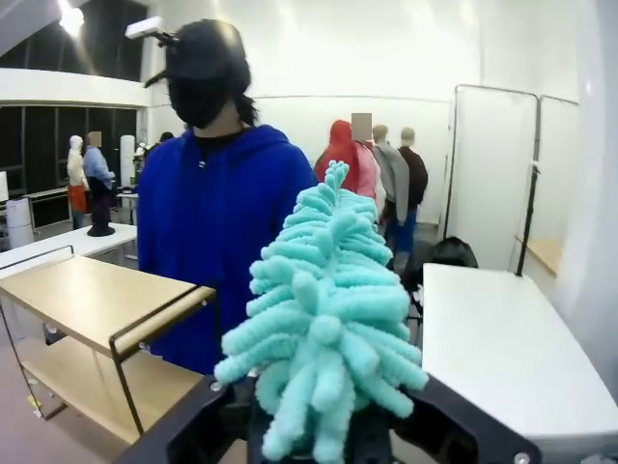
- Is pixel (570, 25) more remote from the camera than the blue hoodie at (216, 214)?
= yes
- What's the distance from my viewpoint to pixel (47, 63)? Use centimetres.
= 424
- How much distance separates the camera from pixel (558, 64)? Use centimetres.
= 376
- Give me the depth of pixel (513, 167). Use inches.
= 116
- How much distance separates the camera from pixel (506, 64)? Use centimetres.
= 446
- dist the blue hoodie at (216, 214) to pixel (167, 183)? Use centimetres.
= 16
